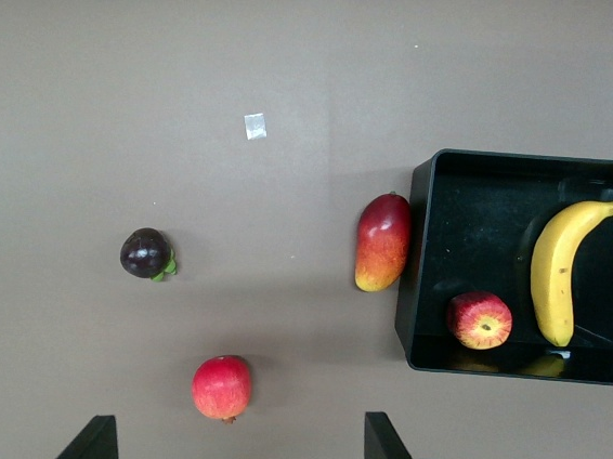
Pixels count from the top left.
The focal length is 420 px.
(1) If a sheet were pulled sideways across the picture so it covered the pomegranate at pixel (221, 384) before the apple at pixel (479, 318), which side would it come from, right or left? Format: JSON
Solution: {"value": "left"}
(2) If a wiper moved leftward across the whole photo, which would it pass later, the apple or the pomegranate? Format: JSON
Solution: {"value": "the pomegranate"}
